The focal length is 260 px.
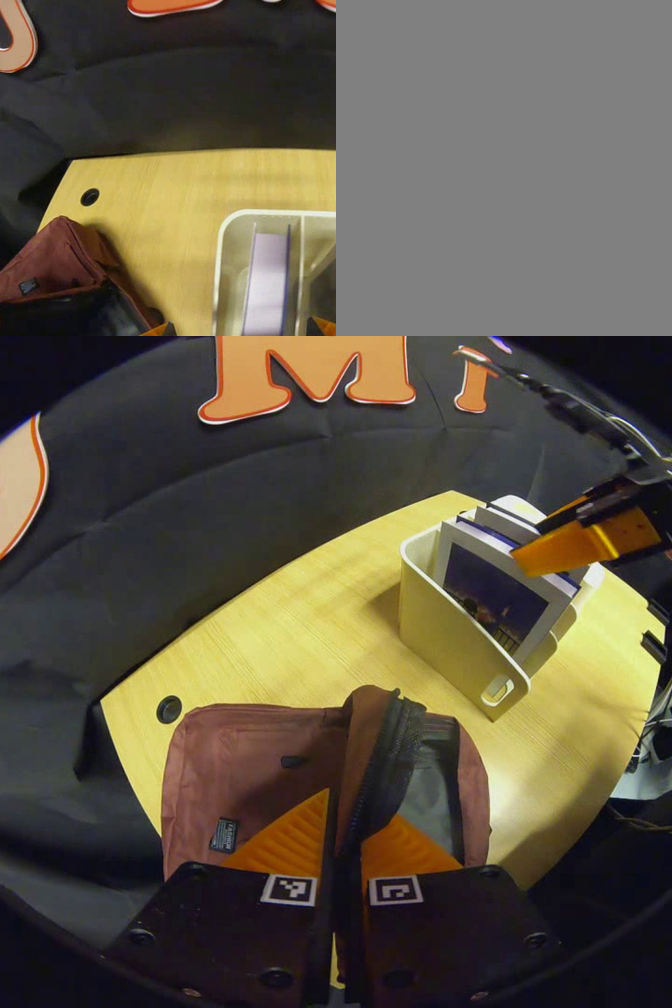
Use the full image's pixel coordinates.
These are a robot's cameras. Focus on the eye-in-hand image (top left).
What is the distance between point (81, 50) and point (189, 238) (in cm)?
41.5

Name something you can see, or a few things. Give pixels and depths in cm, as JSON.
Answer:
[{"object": "schoolbag", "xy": [64, 260], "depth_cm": 38.4}]

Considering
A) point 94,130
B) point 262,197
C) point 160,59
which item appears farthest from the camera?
point 94,130

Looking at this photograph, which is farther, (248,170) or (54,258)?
(248,170)

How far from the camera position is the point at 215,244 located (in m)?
0.42

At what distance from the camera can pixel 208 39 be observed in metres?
0.29

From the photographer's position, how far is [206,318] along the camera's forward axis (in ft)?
1.07

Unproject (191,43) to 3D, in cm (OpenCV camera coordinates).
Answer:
(1.8, -19.3, 30.5)

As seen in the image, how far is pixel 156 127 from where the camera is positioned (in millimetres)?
515

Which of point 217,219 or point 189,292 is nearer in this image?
point 189,292

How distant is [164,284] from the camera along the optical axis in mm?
393

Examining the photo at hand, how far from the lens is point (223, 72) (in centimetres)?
34.2

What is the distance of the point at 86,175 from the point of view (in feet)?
2.20

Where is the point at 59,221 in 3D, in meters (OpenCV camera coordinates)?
(-0.198, 0.094, 0.415)

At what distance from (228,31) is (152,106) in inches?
8.53

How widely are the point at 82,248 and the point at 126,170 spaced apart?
11.51 inches

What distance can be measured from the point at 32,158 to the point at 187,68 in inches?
18.79

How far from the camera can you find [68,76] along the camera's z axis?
0.40 meters
